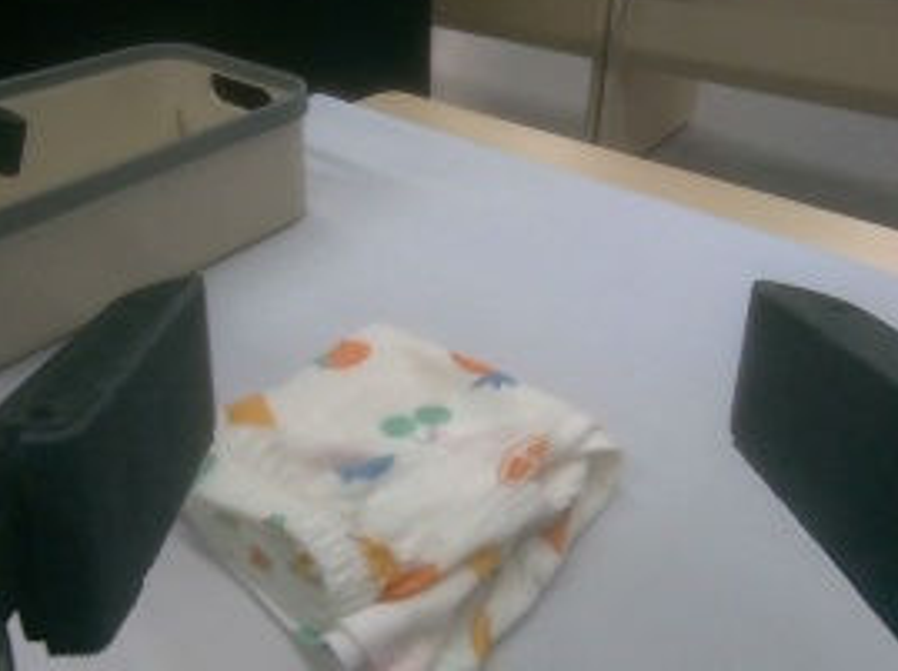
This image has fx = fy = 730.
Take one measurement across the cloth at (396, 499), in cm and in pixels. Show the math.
True size: about 14.4 cm
Endpoints: (252, 397), (536, 598)
Size in pixels = sqrt((536 - 252)^2 + (598 - 397)^2) = 348 px
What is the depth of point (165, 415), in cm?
8.0
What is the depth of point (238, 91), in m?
0.532
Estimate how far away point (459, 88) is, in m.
2.679
